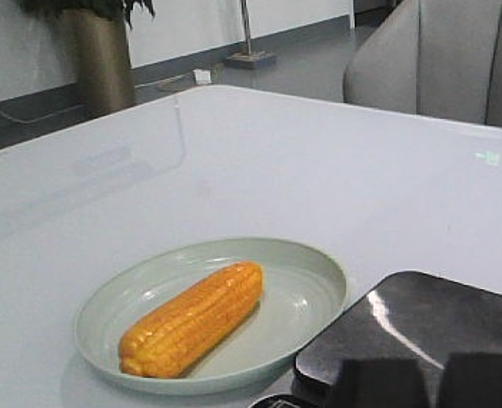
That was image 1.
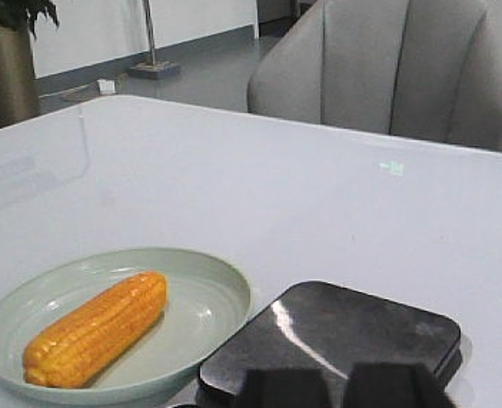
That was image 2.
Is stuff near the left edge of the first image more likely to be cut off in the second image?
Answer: yes
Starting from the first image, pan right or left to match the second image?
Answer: right
